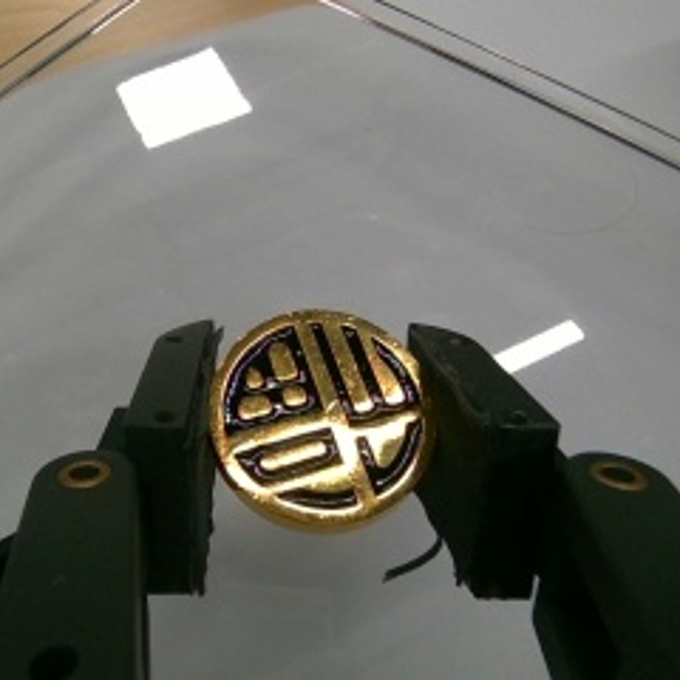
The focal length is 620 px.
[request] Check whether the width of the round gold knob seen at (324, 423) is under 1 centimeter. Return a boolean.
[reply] false
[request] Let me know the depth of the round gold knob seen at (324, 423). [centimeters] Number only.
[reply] 8.9
